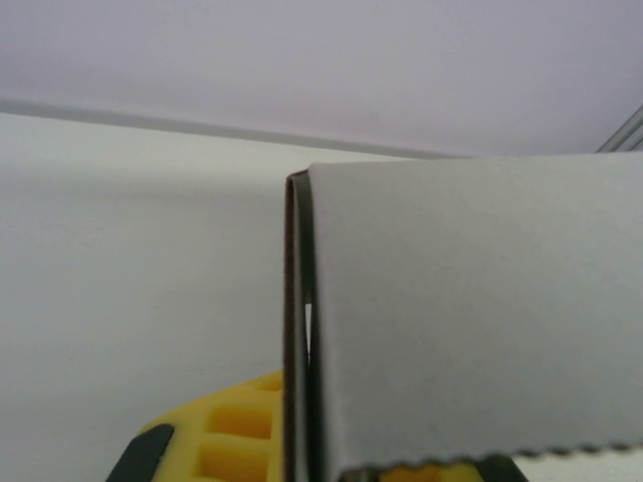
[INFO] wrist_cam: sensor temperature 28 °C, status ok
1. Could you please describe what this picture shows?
A pale grey-white piece of cardboard is held up close to the camera, with parts of a yellow and black gripper below it and a plain white surface behind.
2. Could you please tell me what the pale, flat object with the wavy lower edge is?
A piece of cardboard
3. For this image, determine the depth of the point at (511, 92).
0.532 meters
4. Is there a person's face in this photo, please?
No, there is no face to be seen in the photo.
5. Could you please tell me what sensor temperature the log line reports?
28 °C
